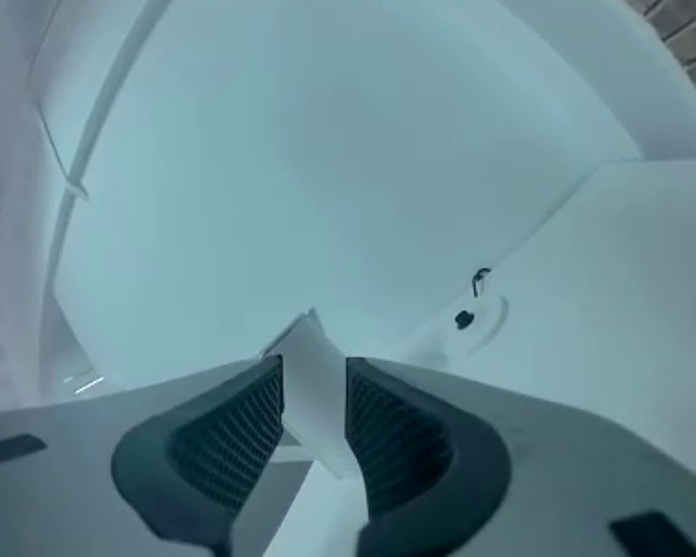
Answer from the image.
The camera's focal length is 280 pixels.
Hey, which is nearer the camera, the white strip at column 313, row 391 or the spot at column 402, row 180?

white strip at column 313, row 391

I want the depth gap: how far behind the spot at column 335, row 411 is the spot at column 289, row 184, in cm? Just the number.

27.8

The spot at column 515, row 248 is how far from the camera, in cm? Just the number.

58.9

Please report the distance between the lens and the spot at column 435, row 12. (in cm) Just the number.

45.2

